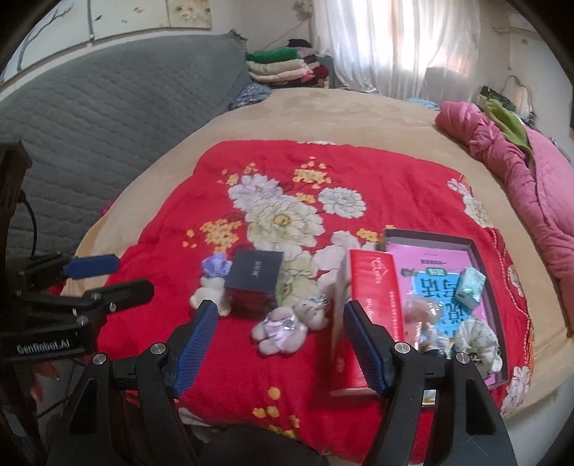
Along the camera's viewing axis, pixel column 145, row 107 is 63cm out.
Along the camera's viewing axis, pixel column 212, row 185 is 56cm out.
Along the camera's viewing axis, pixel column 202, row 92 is 94cm out.
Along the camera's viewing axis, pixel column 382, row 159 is 59cm out.
